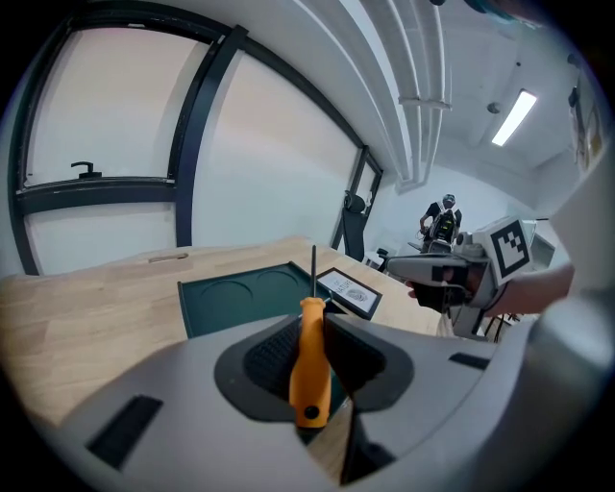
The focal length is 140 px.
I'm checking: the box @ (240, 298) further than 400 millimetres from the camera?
No
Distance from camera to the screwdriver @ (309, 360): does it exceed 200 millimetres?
No
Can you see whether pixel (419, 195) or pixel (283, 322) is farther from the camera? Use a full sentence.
Depth comparison of pixel (419, 195) and pixel (283, 322): the farther is pixel (419, 195).
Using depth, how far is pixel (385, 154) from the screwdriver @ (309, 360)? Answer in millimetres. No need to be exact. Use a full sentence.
The distance of pixel (385, 154) from the screwdriver @ (309, 360) is about 2147 millimetres.
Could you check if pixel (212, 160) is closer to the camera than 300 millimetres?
No
